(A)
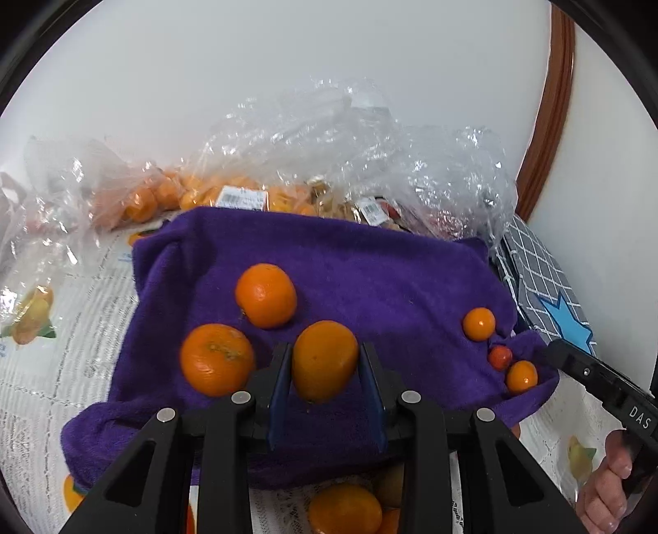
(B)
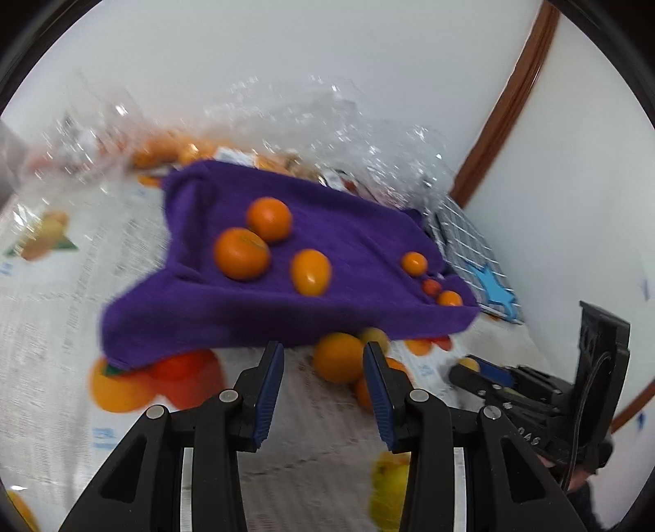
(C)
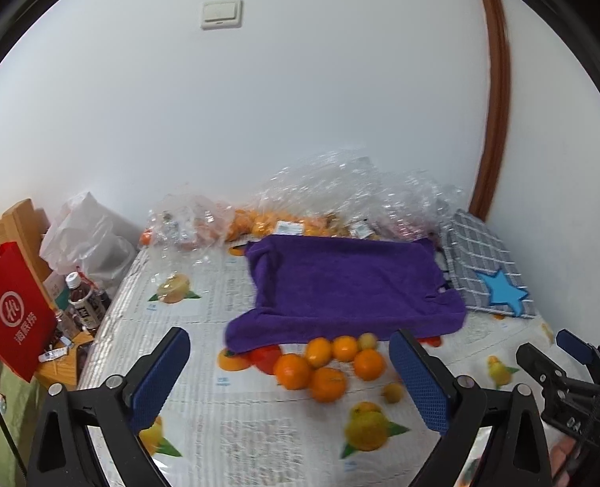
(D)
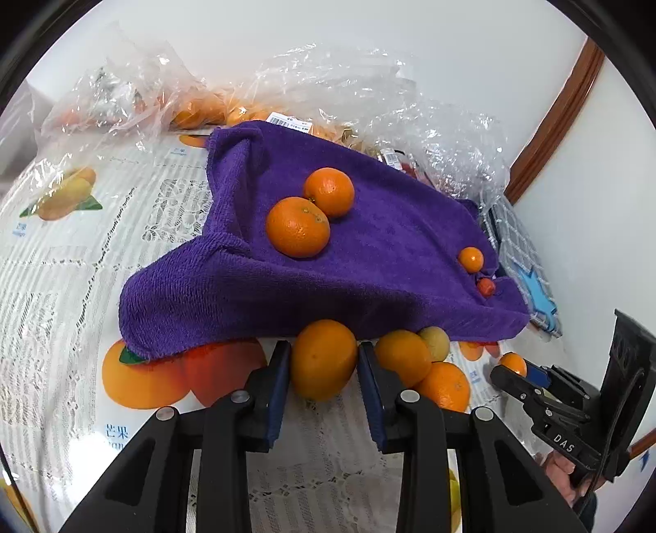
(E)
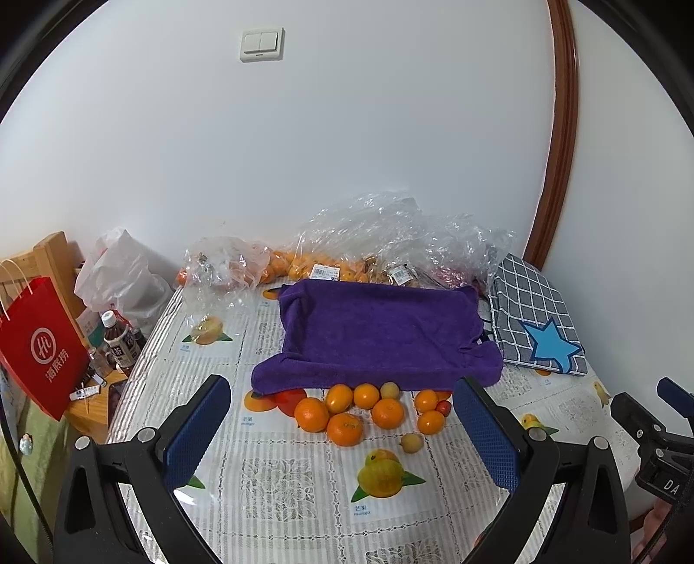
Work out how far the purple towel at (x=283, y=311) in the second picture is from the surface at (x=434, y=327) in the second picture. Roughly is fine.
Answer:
They're about 6 inches apart.
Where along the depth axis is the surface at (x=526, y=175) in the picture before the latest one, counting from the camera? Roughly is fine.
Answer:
About 20 inches from the camera.
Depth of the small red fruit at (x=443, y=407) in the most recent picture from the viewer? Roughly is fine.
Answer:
Maybe 12 inches.
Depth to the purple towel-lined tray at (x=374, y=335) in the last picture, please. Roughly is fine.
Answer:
17 inches.
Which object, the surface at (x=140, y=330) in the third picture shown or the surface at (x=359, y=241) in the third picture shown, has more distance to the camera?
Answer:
The surface at (x=359, y=241) in the third picture shown lies farther out.
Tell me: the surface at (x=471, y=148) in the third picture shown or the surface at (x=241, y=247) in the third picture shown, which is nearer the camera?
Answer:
the surface at (x=241, y=247) in the third picture shown
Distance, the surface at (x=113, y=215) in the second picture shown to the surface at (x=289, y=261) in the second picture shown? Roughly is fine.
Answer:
Somewhere around 7 inches.
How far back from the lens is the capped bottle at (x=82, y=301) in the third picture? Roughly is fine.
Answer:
Somewhere near 12 inches.
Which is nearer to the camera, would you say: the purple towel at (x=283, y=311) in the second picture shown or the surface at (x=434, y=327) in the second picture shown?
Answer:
I'd say the purple towel at (x=283, y=311) in the second picture shown.
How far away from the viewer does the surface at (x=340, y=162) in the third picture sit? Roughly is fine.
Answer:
22 inches from the camera.
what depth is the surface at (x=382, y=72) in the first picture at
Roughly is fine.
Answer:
The depth is 11 inches.
